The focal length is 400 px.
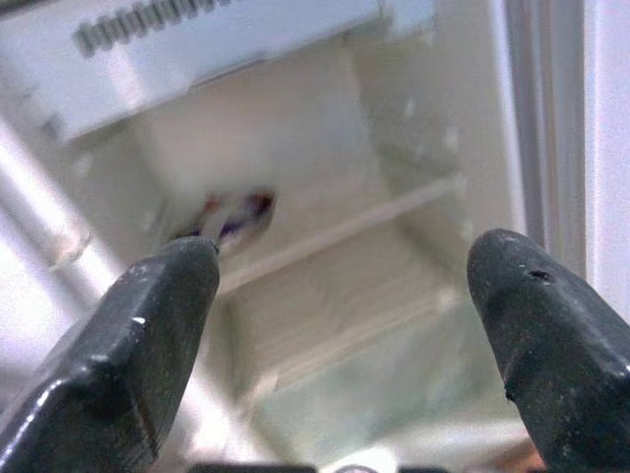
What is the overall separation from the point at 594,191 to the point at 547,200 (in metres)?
0.051

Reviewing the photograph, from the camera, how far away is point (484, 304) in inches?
3.55

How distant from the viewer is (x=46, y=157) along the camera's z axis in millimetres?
330

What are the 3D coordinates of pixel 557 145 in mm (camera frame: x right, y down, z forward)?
(187, -69, 308)

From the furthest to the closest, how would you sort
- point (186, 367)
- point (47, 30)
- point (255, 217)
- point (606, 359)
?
point (255, 217) > point (47, 30) > point (186, 367) > point (606, 359)

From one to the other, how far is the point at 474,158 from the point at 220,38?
0.861ft

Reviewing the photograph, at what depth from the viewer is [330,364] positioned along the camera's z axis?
52.3 centimetres

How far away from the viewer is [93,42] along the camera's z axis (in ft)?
0.991

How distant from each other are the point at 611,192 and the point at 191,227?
1.478 ft

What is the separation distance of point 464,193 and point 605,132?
185 millimetres

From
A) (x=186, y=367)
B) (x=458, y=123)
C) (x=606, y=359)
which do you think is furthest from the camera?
(x=458, y=123)

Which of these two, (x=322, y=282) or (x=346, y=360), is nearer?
(x=346, y=360)

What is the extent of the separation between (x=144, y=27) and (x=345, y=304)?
43.3 centimetres

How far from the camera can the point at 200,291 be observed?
0.089 m

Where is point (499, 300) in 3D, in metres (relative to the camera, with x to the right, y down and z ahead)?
(0.038, 0.014, 0.083)

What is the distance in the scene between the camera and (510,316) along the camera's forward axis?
7.9 cm

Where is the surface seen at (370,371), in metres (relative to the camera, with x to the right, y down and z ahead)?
(0.074, 0.189, 0.549)

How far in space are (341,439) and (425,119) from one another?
46.6cm

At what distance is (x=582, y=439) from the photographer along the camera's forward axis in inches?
2.43

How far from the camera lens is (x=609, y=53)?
236 millimetres

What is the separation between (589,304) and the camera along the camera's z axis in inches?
2.56

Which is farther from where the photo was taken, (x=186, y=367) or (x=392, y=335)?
(x=392, y=335)

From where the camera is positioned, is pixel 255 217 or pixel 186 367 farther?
pixel 255 217
